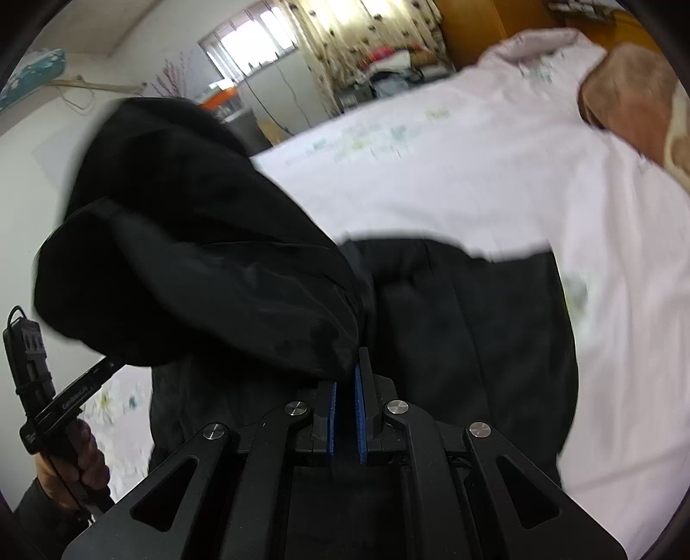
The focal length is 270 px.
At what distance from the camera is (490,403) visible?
5.27 inches

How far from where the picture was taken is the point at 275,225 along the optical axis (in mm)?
127

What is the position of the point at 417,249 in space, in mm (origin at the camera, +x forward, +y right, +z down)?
(209, 61, -32)

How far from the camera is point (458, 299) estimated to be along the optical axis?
0.595 feet

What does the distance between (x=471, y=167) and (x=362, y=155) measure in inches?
10.64

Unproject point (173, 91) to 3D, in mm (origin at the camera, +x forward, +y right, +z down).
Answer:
(1192, -1202, -1404)

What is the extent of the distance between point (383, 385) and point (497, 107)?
26.60 inches

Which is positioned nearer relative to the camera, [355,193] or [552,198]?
[552,198]

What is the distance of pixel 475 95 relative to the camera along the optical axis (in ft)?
1.798

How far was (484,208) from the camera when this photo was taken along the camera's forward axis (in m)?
0.294

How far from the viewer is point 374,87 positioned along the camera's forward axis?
1.160 m

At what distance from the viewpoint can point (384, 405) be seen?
0.083 m

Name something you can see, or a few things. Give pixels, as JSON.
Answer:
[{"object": "brown pillow", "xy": [628, 95]}]

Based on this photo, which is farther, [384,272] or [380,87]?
[380,87]

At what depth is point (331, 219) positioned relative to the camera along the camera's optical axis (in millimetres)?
432

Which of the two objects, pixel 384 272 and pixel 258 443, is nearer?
pixel 258 443

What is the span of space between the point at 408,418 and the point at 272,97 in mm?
2008

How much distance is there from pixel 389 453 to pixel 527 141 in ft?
1.696
